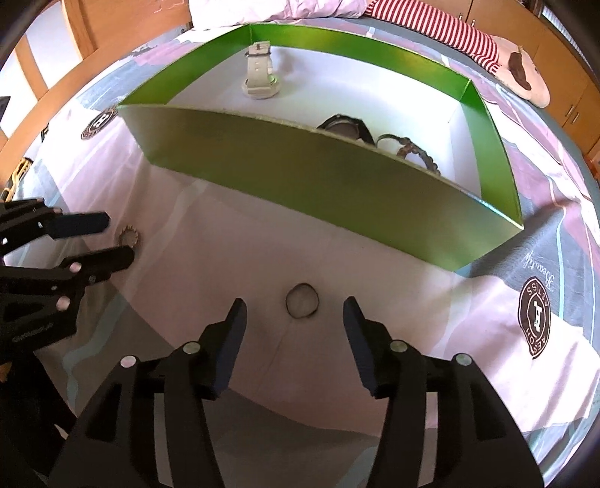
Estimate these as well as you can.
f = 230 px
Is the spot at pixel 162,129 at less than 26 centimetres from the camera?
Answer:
yes
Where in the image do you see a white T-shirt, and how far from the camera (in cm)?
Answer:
I can't answer that: there isn't a white T-shirt in the photo.
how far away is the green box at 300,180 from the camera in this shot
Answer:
I'd estimate 12 centimetres.
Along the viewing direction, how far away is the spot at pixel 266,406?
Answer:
The camera is 11 centimetres from the spot at pixel 266,406.
